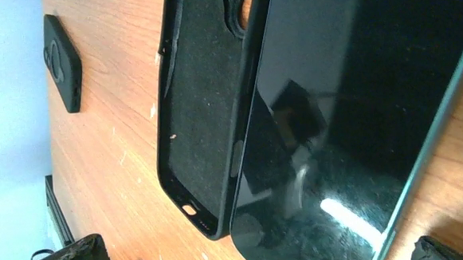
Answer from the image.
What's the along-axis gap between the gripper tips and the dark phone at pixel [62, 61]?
Still 308 mm.
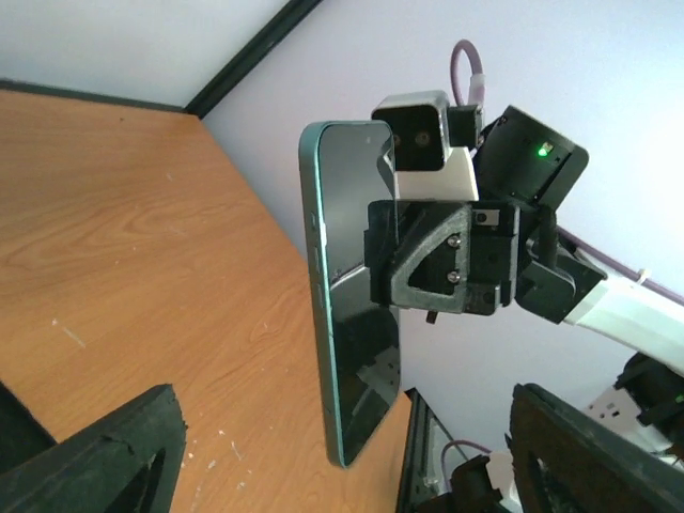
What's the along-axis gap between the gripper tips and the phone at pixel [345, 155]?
Still 89 mm.
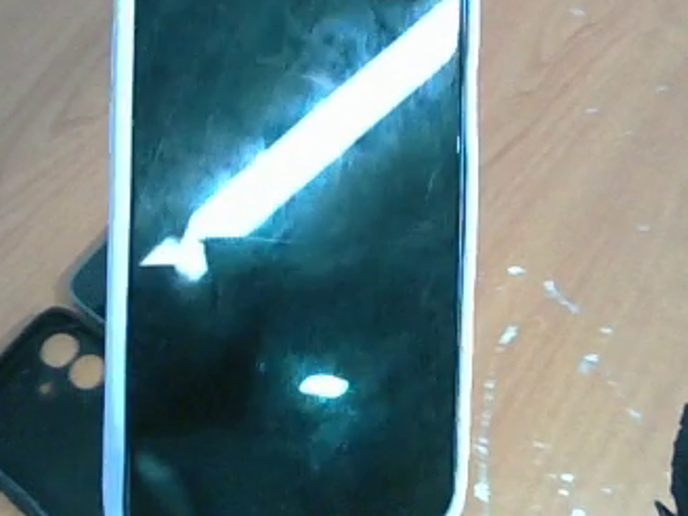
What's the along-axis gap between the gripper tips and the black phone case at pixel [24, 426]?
Still 195 mm.
